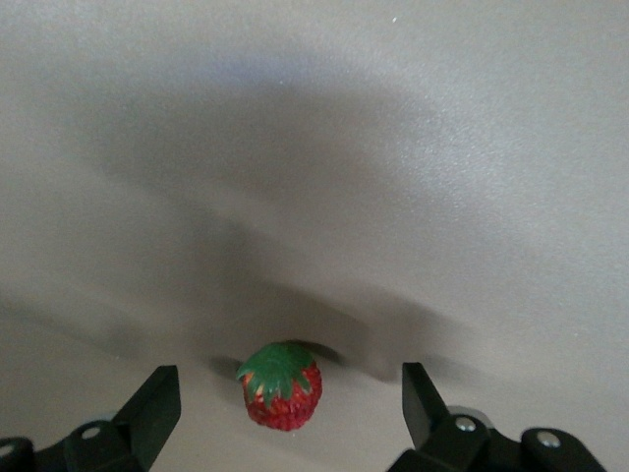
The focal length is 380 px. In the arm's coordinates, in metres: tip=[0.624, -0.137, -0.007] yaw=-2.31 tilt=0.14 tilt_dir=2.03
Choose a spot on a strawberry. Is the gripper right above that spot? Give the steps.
Strawberry: at (282, 388)
Going straight down, the gripper lands at: (291, 376)
Offset right in the picture ≈ -0.002 m
Offset up in the picture ≈ 0.008 m, after correcting for the viewing angle (in raw pixels, the point is below the landing spot)
Picture right, in the arm's axes = (cos(yaw), sin(yaw)) = (cos(-2.31), sin(-2.31)) = (-0.674, -0.739)
Picture up, in the arm's axes = (-sin(yaw), cos(yaw)) = (0.739, -0.674)
Move = offset right × picture right + offset up × picture up = -0.002 × (-0.674, -0.739) + 0.008 × (0.739, -0.674) = (0.007, -0.004) m
Goal = tip + move = (0.624, -0.137) + (0.007, -0.004) = (0.631, -0.141) m
Distance to move = √(0.007² + (-0.004)²) = 0.008 m
Lined up (within 0.02 m)? 0.008 < 0.02, so yes
